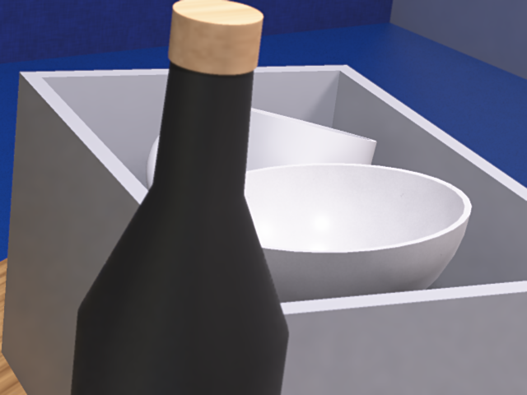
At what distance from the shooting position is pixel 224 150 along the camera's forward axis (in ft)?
1.772

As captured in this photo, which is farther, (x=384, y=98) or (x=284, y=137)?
(x=384, y=98)

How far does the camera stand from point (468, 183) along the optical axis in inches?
32.54

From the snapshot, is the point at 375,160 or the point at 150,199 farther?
the point at 375,160

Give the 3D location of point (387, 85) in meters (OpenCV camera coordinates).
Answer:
(0.288, -0.261, 3.766)

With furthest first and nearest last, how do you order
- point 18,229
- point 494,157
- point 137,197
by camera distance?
point 494,157 → point 18,229 → point 137,197

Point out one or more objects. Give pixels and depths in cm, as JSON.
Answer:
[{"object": "bowl", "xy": [353, 222], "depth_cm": 82.0}]

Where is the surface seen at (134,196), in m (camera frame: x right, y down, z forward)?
(-0.058, -0.001, 0.727)

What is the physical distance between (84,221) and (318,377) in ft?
0.610

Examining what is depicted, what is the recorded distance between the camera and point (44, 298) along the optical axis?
0.853 metres

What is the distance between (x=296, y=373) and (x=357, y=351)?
0.027m

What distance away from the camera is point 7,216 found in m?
2.791

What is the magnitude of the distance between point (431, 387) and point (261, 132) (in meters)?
0.202

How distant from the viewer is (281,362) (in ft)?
1.869

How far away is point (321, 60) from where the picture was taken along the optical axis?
12.762ft

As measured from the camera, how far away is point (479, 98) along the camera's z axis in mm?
3755

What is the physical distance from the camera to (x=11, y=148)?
3.095 m

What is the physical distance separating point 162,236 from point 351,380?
0.145 metres
